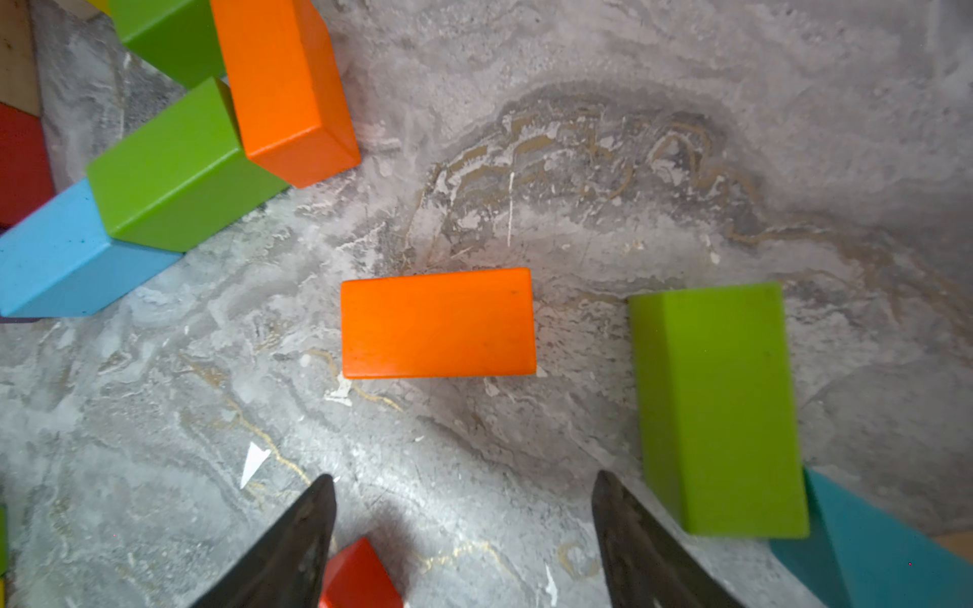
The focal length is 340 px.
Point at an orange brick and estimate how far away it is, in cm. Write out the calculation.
Pixel: (437, 322)
Opposite edges: (341, 338), (534, 323)
Apparent size = √((534 − 341)² + (338 − 323)²) = 194 px
Real size ≈ 6.0 cm
Distance from the camera = focal length × real size / apparent size = 340 × 6.0 / 194 = 10.5 cm
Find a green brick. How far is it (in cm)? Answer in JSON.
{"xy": [716, 411], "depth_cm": 8.9}
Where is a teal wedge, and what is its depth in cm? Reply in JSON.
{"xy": [868, 553], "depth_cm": 8.3}
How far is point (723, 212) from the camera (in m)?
0.12
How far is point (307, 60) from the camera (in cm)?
11.4
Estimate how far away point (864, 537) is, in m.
0.08
